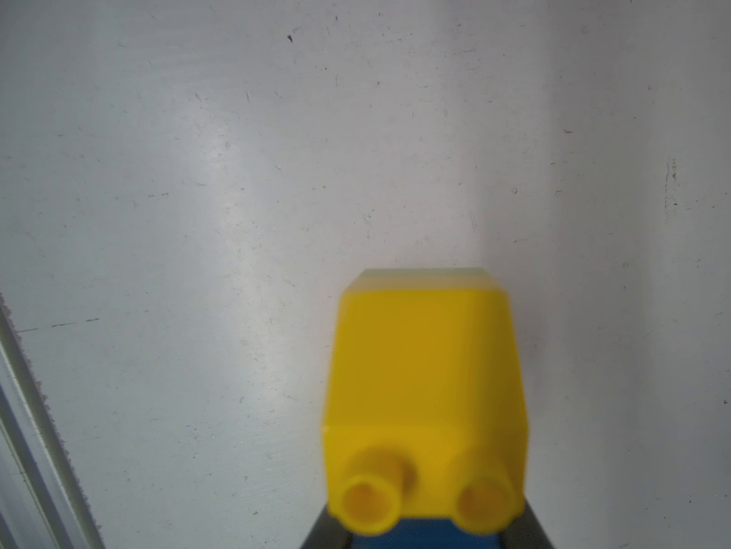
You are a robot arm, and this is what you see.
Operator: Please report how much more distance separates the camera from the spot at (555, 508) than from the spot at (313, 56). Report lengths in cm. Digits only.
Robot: 5.9
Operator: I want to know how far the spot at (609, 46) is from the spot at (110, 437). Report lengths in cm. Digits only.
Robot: 37.5
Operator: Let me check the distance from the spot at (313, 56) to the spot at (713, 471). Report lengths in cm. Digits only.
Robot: 42.0
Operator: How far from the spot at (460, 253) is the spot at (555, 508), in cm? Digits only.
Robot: 21.1
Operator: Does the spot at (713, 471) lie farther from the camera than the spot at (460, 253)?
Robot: Yes
